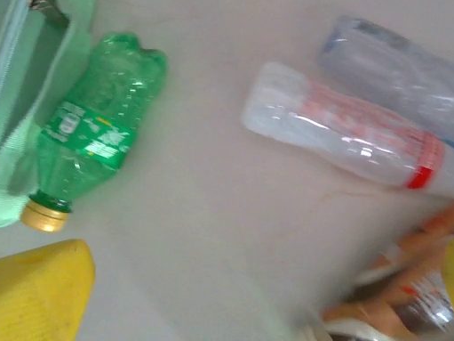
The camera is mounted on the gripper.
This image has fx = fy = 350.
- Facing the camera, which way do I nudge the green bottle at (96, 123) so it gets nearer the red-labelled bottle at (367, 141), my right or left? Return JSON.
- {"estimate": "left"}
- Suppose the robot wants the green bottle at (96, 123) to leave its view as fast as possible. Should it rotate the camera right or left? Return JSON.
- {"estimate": "right"}
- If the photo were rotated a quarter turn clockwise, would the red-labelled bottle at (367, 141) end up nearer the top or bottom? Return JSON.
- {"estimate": "bottom"}
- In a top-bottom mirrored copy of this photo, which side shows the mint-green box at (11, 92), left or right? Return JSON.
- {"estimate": "left"}
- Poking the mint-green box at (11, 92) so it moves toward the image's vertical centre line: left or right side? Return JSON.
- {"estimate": "left"}
